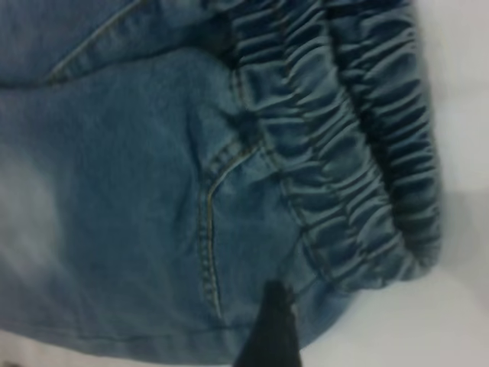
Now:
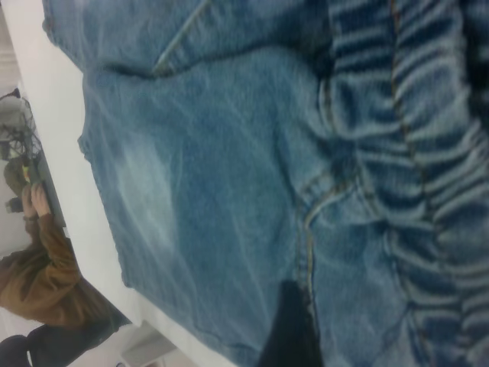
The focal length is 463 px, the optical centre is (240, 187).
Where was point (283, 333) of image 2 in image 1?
on the gripper
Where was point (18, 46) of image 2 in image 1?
out of view
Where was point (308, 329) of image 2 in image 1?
on the gripper
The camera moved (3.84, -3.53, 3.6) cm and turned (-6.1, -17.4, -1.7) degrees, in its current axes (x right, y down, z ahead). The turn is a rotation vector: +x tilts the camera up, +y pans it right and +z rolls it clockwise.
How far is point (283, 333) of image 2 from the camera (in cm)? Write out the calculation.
In image 1: it moves with the camera, so can't triangulate
Depth: about 9.7 cm
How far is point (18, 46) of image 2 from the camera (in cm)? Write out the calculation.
In image 1: out of view, so can't triangulate
Depth: about 76.0 cm
